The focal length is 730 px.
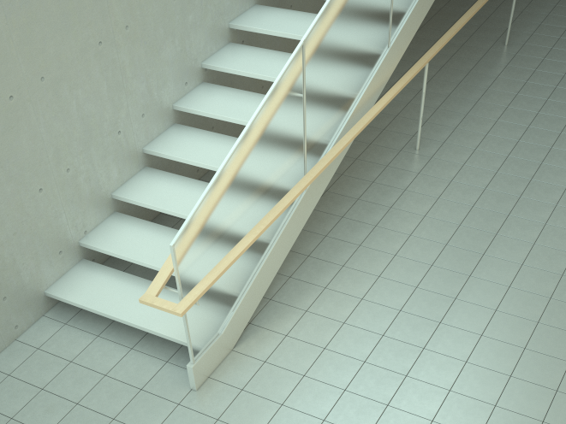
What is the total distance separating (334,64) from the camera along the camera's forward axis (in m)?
5.91

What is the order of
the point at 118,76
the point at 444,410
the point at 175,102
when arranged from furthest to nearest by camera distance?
the point at 175,102
the point at 118,76
the point at 444,410

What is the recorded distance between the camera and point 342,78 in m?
6.10

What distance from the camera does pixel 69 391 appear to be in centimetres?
506

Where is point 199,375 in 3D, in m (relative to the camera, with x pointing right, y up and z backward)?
(-0.59, -1.09, -5.01)

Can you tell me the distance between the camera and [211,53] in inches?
287

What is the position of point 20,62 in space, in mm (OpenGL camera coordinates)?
(-1711, 911, -5313)

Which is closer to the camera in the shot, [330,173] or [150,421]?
[150,421]

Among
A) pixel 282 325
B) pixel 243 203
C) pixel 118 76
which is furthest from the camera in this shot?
pixel 118 76

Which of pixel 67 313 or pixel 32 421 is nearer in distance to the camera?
pixel 32 421

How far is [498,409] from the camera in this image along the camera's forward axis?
15.6 ft

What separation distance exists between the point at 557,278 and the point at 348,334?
1.78m

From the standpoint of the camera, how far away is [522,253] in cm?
625

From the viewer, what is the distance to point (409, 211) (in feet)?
22.5

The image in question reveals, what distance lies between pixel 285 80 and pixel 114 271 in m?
1.97

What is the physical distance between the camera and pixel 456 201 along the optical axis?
22.8 feet

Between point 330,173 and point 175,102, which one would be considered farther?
point 175,102

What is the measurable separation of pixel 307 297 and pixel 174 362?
1222 millimetres

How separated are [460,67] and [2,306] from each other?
6.05m

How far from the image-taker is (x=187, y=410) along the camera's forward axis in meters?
4.86

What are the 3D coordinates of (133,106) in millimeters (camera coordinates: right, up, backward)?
(-1198, 788, -6420)

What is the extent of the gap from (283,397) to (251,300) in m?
0.85

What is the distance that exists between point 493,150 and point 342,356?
129 inches
